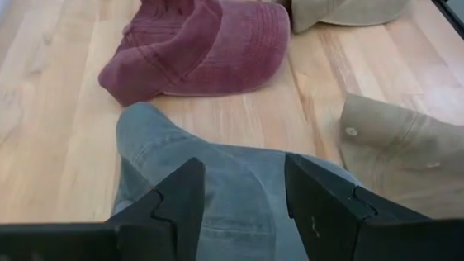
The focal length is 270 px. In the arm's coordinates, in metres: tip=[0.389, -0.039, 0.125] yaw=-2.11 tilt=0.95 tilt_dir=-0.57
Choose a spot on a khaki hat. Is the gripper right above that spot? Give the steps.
Khaki hat: pixel (410, 154)
Going straight down, the gripper lands at: (231, 205)
Offset right in the image: about 0.150 m
Offset up in the image: about 0.049 m
Image right, in the arm's axes = (cos(yaw), sin(yaw)) = (cos(-2.11), sin(-2.11)) = (-0.513, -0.858)
Image up, in the arm's axes = (-sin(yaw), cos(yaw)) = (0.858, -0.513)
Move = offset right * image right + offset up * image up = 0.150 * (-0.513, -0.858) + 0.049 * (0.858, -0.513) = (-0.035, -0.154) m
New position = tip + move = (0.389, -0.039) + (-0.035, -0.154) = (0.354, -0.193) m
Length of the move = sqrt((-0.035)^2 + (-0.154)^2) = 0.158 m
Lined up (within 0.02 m)? 0.158 >= 0.02, so no
